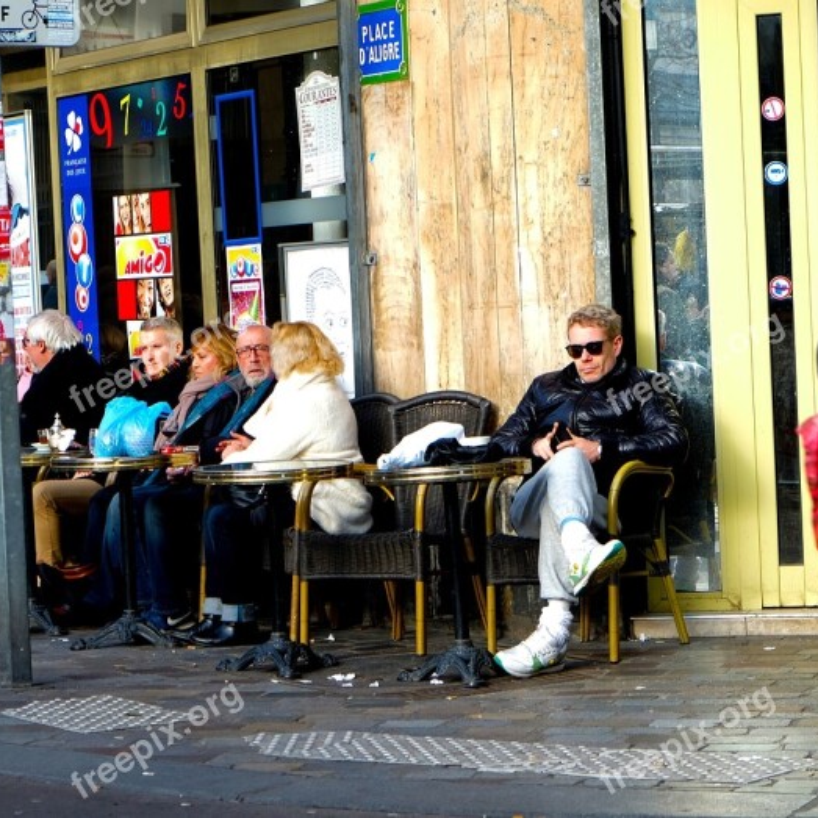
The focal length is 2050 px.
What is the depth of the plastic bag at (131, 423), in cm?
955.5
